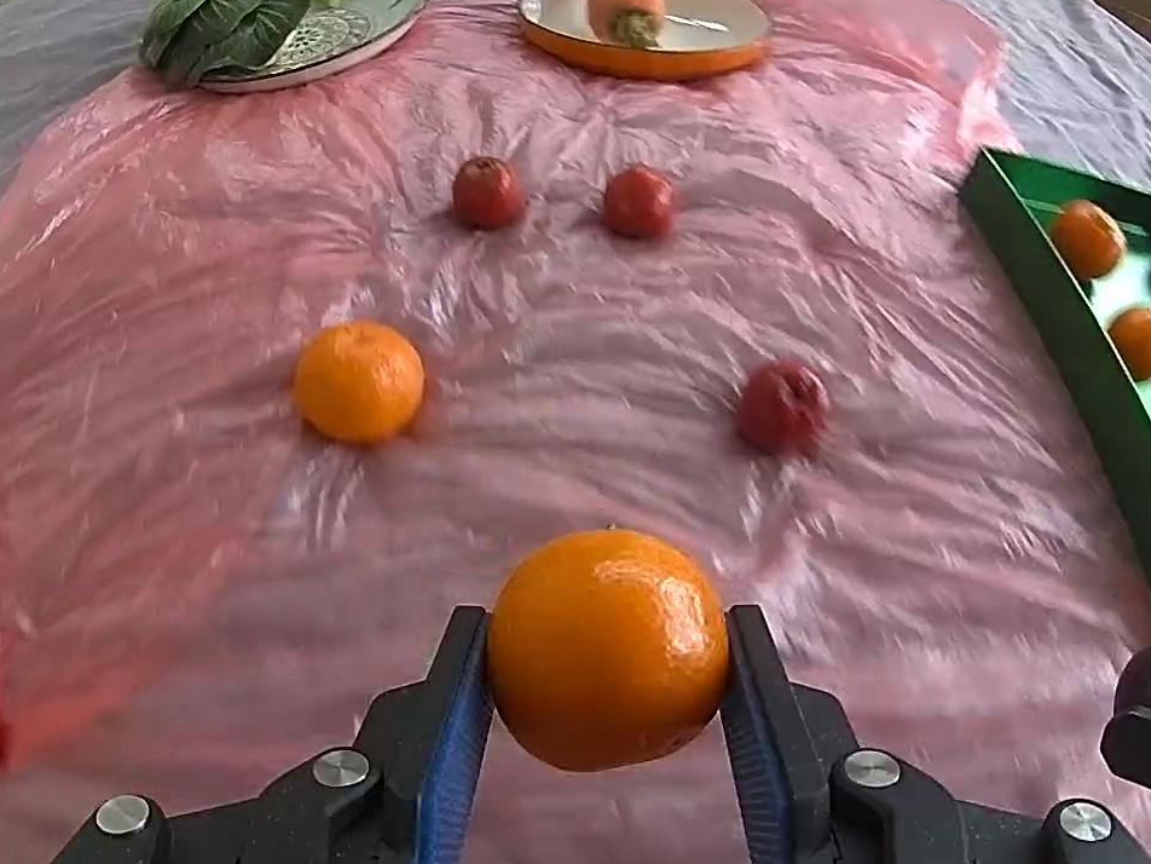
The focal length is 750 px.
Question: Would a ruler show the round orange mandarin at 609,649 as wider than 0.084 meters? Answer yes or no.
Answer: No

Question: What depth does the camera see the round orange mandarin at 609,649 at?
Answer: Approx. 9.8 centimeters

